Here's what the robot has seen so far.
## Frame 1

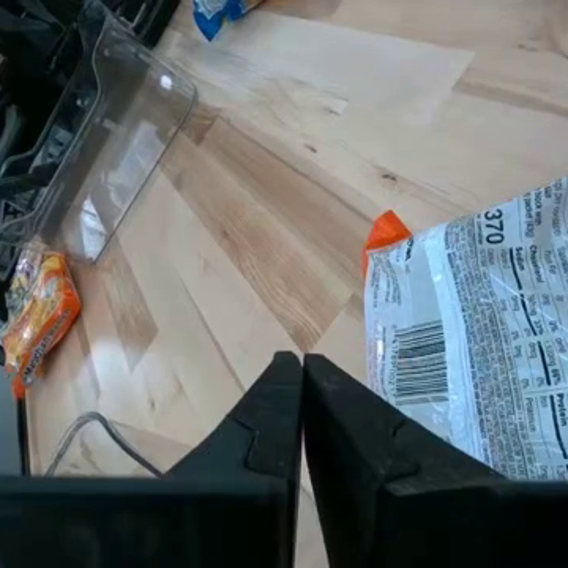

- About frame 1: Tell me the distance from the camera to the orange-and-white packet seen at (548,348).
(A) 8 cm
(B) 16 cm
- (B) 16 cm
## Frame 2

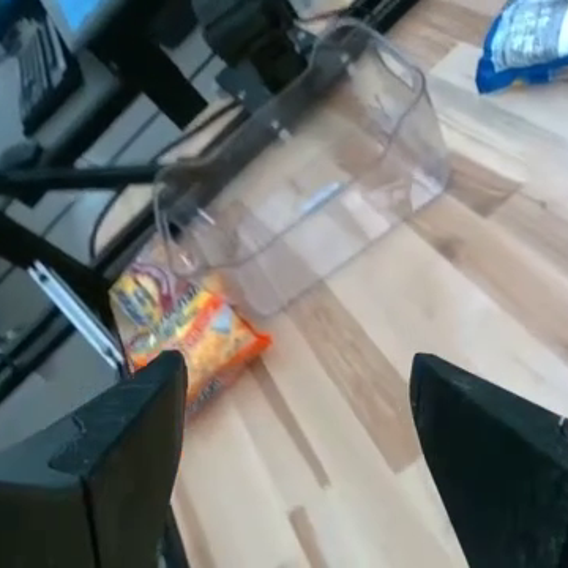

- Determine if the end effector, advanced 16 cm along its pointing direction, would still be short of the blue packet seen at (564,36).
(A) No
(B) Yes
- (B) Yes
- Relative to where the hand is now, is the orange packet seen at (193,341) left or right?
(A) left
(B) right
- (A) left
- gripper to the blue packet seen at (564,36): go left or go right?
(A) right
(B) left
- (A) right
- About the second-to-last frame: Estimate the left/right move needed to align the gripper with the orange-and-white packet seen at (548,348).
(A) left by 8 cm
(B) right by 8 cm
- (B) right by 8 cm
